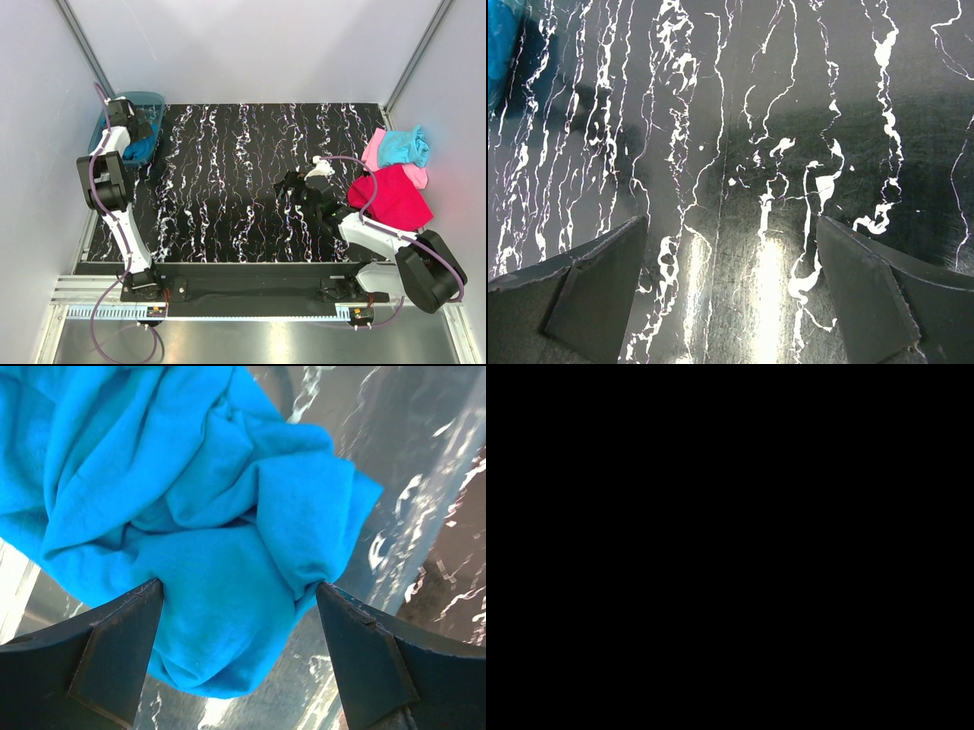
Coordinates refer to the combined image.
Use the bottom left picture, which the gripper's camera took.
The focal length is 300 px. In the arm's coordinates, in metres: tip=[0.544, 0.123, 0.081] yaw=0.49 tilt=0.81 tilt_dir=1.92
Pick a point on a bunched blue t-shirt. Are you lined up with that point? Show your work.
Bunched blue t-shirt: at (190, 479)
Going straight down, the gripper lands at: (239, 588)
Offset right in the image ≈ -0.025 m
Offset up in the image ≈ 0.057 m
Image right, in the arm's axes = (cos(yaw), sin(yaw)) = (cos(0.49), sin(0.49)) = (0.882, 0.471)
Image up, in the arm's axes = (-sin(yaw), cos(yaw)) = (-0.471, 0.882)
Move = offset right × image right + offset up × image up = -0.025 × (0.882, 0.471) + 0.057 × (-0.471, 0.882) = (-0.049, 0.038) m
New position = tip + move = (0.544, 0.123) + (-0.049, 0.038) = (0.495, 0.161) m
Length of the move = √((-0.049)² + 0.038²) = 0.062 m
Lined up (within 0.02 m)? 0.062 ≥ 0.02, so no
